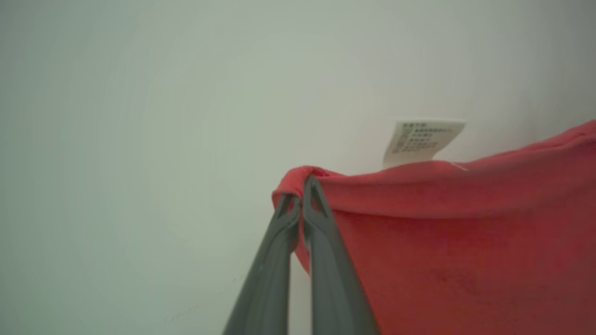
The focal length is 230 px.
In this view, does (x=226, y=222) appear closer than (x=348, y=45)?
Yes

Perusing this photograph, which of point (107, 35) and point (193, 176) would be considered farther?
point (107, 35)

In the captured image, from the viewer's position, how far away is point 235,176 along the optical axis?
220 millimetres

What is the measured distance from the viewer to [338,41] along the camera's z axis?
0.379 meters

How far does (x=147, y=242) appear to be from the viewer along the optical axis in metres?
0.204

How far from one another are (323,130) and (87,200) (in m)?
0.232

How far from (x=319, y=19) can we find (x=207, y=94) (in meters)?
0.236

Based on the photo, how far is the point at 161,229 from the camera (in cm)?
20.6

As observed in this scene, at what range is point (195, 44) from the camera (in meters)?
0.348

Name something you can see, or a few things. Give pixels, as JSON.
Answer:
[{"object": "garment", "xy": [442, 242]}]

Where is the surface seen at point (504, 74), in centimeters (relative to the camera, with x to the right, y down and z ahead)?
(32.1, -16.3, 33.3)

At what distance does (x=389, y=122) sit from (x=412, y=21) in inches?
10.71

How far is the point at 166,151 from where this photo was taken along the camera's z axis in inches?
8.59

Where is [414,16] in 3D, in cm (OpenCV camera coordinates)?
(20.9, -29.1, 39.0)

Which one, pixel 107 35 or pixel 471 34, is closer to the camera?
pixel 107 35

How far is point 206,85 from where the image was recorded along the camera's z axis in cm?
32.8

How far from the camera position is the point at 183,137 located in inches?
9.35

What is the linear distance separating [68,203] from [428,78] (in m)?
0.434
